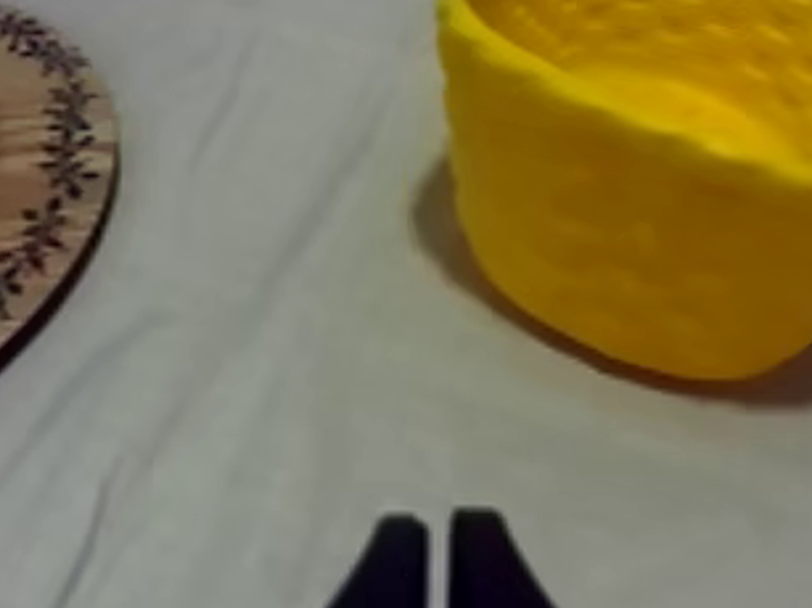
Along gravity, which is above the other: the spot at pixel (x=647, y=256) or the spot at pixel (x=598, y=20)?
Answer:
the spot at pixel (x=647, y=256)
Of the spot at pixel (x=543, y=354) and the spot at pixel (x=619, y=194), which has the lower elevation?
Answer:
the spot at pixel (x=543, y=354)
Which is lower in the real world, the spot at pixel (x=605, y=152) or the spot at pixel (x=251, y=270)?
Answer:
the spot at pixel (x=251, y=270)
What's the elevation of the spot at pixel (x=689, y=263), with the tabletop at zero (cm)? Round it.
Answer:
6 cm
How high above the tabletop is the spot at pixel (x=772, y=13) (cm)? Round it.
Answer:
6 cm
